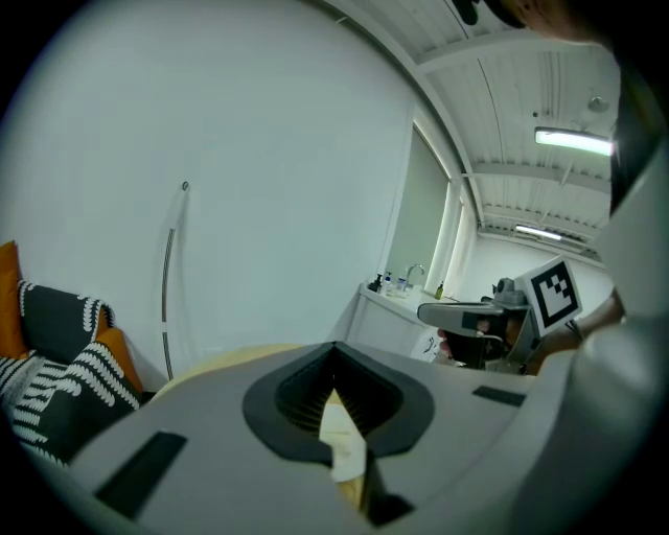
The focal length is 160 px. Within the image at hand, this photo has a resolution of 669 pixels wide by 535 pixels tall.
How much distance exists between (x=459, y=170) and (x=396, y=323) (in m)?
2.731

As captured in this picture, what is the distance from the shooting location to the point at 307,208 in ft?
2.340

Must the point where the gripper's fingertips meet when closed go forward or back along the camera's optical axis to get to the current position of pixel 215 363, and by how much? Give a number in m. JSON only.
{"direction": "forward", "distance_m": 0.179}

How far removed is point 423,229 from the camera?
5.735 ft

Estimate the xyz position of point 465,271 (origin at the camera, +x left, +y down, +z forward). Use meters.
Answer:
(-3.245, 0.099, 3.261)

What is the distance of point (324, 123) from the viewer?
0.631 m

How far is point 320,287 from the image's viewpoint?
872 mm

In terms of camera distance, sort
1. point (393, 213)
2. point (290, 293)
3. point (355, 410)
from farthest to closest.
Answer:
1. point (393, 213)
2. point (290, 293)
3. point (355, 410)

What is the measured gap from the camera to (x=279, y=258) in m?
0.695

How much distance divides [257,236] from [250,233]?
0.108 ft

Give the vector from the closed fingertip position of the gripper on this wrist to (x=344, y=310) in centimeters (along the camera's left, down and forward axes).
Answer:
(-5.8, 24.1, 92.9)

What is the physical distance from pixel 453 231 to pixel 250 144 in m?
2.740

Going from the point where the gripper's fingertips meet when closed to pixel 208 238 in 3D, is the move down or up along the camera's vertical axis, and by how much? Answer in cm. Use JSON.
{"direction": "up", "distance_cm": 16.2}

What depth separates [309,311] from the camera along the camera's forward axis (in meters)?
0.872

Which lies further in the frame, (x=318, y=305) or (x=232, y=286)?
(x=318, y=305)

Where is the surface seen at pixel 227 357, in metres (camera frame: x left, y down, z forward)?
(0.270, 0.229, 0.321)

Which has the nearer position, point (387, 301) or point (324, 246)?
point (324, 246)

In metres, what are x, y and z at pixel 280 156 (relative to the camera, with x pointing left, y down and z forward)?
(0.230, -0.474, 0.573)

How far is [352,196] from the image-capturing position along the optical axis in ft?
2.779

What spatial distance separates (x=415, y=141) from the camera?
130.0 centimetres

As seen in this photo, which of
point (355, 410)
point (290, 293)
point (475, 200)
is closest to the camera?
point (355, 410)

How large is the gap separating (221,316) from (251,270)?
0.819ft

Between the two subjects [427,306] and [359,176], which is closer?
[427,306]

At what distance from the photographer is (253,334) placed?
699 mm

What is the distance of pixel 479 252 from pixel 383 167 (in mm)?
3948

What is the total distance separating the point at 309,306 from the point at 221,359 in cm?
57.4

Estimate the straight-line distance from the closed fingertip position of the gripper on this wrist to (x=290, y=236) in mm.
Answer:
655
